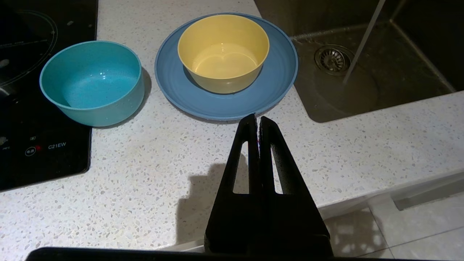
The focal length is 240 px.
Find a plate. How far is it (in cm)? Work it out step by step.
Location: (208, 105)
Edges: (154, 69), (297, 63)
Size in the image = sqrt((297 - 154)**2 + (69 - 63)**2) = 143 px
Actual size ~ 20.1 cm
Depth = focal length * actual size / size in the image = 240 * 20.1 / 143 = 33.7 cm
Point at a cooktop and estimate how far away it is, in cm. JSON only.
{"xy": [44, 24], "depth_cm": 41.7}
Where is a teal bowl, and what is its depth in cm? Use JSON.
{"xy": [91, 81], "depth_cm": 34.4}
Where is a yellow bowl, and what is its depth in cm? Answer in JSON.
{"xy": [223, 46], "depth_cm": 37.8}
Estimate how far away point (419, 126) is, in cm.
32.4
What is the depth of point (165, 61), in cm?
35.2
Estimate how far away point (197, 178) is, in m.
0.290
